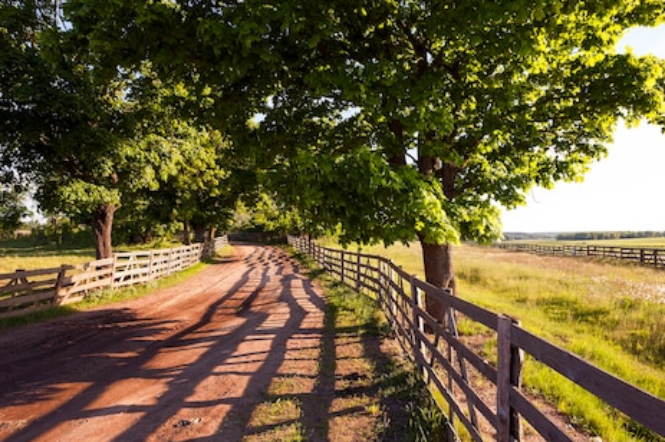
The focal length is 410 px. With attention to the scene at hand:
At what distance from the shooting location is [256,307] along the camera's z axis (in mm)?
14126

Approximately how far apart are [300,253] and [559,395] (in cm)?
3678

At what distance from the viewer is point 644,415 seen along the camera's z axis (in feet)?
6.16

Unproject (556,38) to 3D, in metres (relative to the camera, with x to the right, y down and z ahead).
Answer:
(3.96, -3.21, 7.25)

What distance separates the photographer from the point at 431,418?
17.2 feet

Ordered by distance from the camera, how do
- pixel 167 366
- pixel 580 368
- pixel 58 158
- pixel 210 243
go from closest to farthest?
pixel 580 368 → pixel 167 366 → pixel 58 158 → pixel 210 243

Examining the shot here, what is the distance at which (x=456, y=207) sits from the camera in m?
7.14

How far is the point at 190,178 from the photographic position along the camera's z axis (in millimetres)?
25744

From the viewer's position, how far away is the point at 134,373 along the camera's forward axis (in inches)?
308

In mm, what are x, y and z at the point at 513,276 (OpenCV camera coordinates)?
(10555, 3241, 23303)

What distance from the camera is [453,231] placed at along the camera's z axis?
6.17 meters

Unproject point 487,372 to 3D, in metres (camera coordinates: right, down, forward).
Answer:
(1.47, 1.43, 3.74)

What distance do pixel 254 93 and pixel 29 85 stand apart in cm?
786

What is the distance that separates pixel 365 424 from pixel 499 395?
2848mm

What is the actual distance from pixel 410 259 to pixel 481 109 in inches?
1285

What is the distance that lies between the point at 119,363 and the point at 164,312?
17.8ft

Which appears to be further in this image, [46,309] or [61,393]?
[46,309]

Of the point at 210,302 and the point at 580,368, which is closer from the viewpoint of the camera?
the point at 580,368

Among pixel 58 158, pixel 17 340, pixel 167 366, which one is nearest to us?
pixel 167 366

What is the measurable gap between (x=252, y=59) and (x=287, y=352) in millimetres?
5923

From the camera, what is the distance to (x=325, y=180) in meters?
6.36

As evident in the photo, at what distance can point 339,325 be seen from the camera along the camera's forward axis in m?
11.4

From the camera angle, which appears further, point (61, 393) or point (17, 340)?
point (17, 340)
